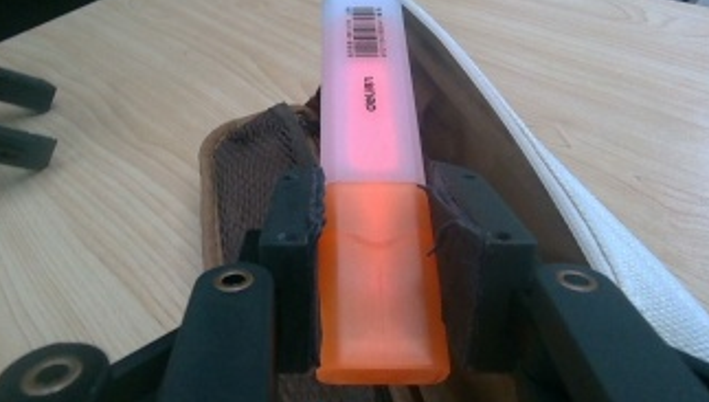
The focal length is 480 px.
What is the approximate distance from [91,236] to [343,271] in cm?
23.1

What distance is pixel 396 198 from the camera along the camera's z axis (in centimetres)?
9.6

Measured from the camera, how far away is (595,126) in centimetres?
29.5

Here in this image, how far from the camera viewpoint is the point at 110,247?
25.8 cm

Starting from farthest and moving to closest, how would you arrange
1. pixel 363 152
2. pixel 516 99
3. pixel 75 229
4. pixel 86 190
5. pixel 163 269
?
pixel 516 99 > pixel 86 190 > pixel 75 229 > pixel 163 269 > pixel 363 152

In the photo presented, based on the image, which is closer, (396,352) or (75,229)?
(396,352)

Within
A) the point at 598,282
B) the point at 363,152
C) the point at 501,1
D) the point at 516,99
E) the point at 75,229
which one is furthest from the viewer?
the point at 501,1

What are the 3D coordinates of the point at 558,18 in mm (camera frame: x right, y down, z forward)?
(166, -149, 387)

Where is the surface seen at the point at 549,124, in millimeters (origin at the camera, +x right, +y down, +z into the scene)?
(121, -48, 299)

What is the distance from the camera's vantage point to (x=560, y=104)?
31.2 cm

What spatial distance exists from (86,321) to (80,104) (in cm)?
20.4

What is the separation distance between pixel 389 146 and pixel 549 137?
21.8cm

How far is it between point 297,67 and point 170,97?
0.100 metres

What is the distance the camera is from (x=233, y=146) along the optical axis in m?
0.237

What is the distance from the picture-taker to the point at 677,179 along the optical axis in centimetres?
26.2

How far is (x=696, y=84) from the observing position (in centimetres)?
31.5

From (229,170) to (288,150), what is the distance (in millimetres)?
32

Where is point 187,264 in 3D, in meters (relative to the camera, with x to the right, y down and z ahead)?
(-0.087, 0.033, 0.247)

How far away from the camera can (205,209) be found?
21.8 cm

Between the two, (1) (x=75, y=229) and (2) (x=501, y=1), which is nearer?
(1) (x=75, y=229)

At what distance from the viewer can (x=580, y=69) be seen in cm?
33.6

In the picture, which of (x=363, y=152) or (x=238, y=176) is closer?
(x=363, y=152)

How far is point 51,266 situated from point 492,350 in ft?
0.833
